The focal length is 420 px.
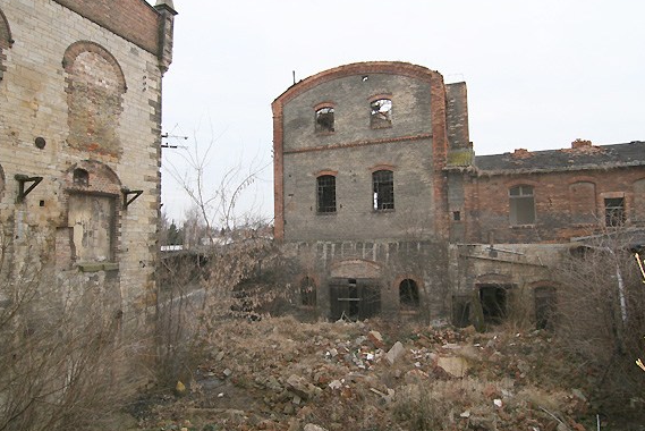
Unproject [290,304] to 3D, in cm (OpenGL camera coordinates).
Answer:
(-131, -366, -1726)

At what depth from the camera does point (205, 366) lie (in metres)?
11.4

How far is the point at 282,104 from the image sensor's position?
1890cm

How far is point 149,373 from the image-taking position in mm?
9376

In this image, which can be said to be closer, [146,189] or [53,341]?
[53,341]

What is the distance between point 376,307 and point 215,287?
7860 millimetres

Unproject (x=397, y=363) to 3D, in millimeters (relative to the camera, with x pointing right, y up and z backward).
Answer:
(2009, -3975, -11327)

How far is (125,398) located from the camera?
8.20 m

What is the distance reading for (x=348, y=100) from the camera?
17.8 metres

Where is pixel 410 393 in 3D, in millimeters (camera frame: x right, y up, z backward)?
(1832, -3677, -8744)

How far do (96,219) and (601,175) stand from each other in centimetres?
1591

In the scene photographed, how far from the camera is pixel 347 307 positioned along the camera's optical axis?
54.6ft

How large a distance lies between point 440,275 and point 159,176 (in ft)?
33.5

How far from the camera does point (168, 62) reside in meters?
11.0

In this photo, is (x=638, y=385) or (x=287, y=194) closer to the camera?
(x=638, y=385)

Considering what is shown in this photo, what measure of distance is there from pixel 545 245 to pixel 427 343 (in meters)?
5.52

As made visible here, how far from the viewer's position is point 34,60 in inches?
311

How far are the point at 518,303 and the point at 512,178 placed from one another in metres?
4.55

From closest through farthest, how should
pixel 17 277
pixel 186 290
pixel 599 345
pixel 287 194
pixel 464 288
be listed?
pixel 17 277
pixel 599 345
pixel 186 290
pixel 464 288
pixel 287 194

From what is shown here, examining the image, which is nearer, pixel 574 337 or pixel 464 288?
pixel 574 337

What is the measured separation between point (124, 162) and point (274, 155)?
9.37 m

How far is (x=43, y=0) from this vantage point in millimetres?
8038

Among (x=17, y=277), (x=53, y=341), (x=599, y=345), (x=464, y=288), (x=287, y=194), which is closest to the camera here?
(x=53, y=341)
